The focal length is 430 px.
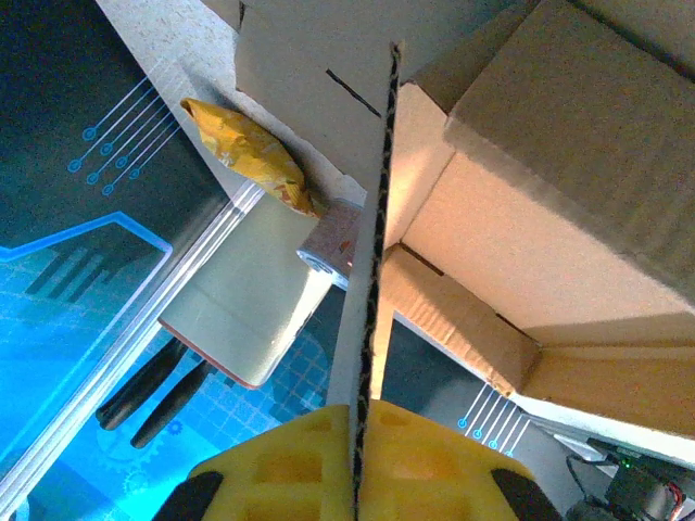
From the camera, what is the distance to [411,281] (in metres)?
0.377

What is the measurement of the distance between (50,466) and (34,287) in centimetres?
46.9

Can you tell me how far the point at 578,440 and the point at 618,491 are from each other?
0.540 feet

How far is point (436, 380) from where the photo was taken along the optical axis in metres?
0.869

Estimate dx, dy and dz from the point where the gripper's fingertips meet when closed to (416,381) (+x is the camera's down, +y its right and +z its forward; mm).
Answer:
(204, 136, 774)

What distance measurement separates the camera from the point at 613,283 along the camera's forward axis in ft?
0.734

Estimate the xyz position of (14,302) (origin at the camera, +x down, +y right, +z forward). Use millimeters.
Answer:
(49, -435, 547)

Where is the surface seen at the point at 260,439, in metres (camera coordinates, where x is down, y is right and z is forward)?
(0.030, -0.015, 0.072)

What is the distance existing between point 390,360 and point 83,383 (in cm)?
60.8

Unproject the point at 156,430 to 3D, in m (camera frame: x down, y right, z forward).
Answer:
(0.173, -0.201, 0.441)

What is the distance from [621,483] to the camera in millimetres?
535

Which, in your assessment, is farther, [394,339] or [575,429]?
[394,339]

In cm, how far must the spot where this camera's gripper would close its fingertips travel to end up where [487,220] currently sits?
19.3

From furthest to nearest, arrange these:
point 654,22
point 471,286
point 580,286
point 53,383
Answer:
point 53,383
point 471,286
point 580,286
point 654,22

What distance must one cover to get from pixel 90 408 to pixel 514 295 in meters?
0.852

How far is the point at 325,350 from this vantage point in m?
0.877

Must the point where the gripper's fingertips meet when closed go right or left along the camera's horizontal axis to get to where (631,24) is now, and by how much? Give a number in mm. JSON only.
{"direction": "right", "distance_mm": 76}

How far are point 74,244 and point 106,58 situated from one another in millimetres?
261

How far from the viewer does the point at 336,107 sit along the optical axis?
0.857 feet

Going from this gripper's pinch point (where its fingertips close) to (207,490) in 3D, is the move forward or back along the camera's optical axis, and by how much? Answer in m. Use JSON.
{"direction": "back", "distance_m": 0.034}

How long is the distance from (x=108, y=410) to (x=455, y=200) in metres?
0.403

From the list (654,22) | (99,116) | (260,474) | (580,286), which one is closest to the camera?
(260,474)

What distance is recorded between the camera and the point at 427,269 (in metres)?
0.381

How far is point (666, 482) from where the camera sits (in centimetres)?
50.4

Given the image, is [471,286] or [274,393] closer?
[471,286]

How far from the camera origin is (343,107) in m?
0.256

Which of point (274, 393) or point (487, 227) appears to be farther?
point (274, 393)
